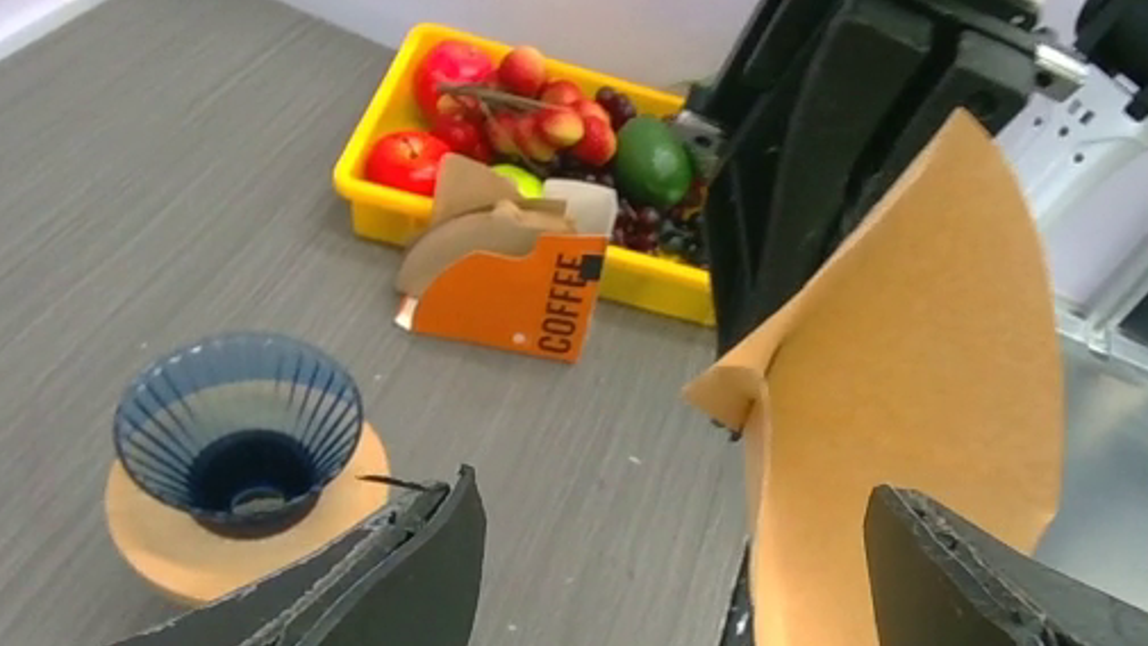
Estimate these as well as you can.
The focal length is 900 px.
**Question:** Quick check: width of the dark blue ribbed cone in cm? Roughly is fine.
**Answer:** About 9 cm across.

